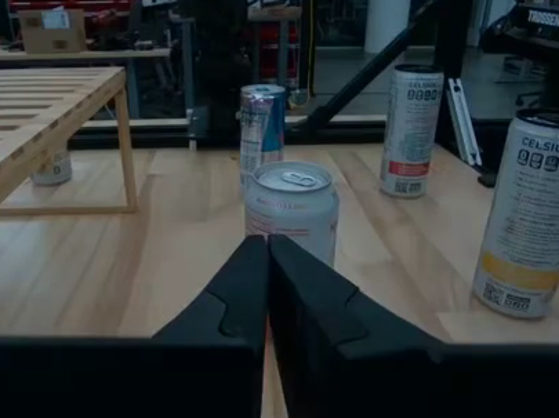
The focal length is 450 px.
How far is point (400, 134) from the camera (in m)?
0.533
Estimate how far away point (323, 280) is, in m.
0.078
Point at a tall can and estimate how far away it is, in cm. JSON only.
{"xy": [555, 142], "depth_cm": 29.3}
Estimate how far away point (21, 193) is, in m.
0.592
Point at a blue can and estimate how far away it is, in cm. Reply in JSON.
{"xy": [264, 97], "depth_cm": 48.2}
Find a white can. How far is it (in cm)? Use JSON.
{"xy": [291, 200], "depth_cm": 28.5}
